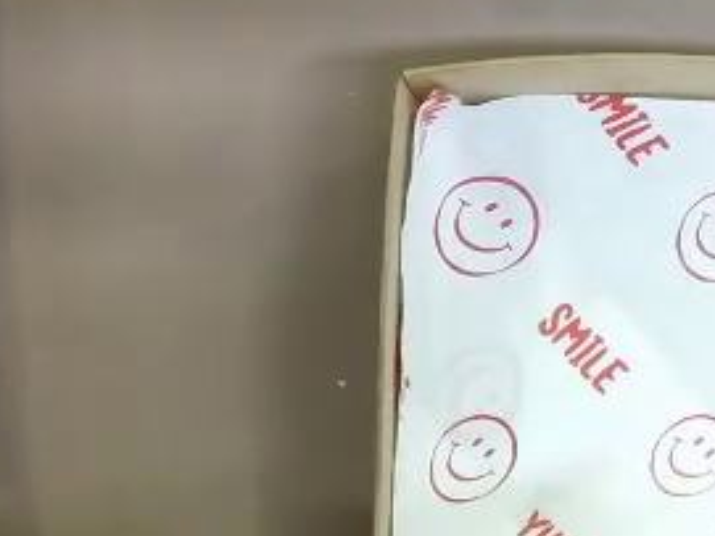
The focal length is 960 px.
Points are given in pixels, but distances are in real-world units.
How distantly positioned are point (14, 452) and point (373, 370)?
0.07 meters

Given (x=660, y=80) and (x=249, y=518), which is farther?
(x=249, y=518)

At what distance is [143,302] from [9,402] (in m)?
0.03

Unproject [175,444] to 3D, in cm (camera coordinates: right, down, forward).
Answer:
(-3.4, 3.3, 17.3)

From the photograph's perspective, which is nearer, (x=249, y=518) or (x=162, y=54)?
(x=162, y=54)

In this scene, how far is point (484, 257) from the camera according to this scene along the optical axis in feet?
0.55

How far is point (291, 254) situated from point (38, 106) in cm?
5.1

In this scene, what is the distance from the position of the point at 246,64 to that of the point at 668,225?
0.08m

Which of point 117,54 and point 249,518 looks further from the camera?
point 249,518

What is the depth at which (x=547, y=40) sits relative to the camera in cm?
16.2

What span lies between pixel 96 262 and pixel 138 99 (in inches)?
1.17

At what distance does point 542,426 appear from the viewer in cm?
17.7

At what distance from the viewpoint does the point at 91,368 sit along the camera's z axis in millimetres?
169

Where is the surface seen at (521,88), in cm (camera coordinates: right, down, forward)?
(2.7, -3.0, 15.5)

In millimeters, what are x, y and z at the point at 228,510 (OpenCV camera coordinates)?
(-25, 46, 178)

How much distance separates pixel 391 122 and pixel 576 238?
0.126 feet

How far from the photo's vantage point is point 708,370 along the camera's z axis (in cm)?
17.6

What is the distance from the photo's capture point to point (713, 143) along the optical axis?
160mm

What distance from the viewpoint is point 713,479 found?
182mm

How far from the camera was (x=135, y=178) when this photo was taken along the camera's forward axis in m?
0.16

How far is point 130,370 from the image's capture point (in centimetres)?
16.9
